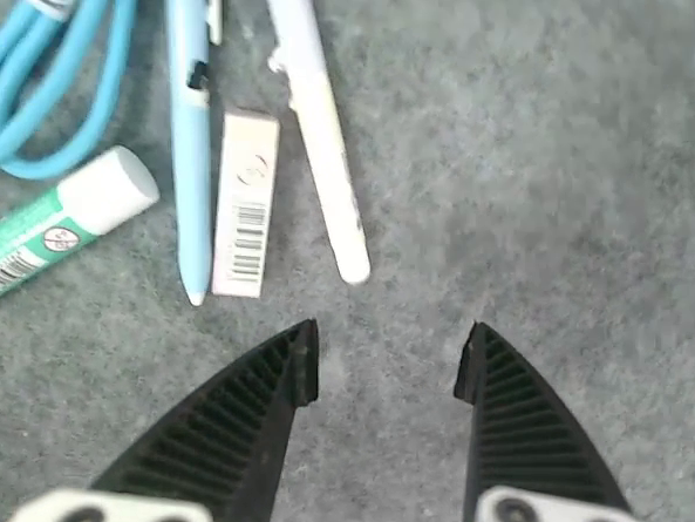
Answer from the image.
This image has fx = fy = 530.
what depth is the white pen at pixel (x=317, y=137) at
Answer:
From the viewpoint of this photo, the white pen at pixel (x=317, y=137) is 16.8 centimeters away.
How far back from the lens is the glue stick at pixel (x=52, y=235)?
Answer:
The estimated depth of the glue stick at pixel (x=52, y=235) from the camera is 16.1 centimeters.
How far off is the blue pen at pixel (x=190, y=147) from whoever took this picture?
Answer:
The depth of the blue pen at pixel (x=190, y=147) is 16.6 centimeters.
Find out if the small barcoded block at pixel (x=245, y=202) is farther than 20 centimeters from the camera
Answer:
no
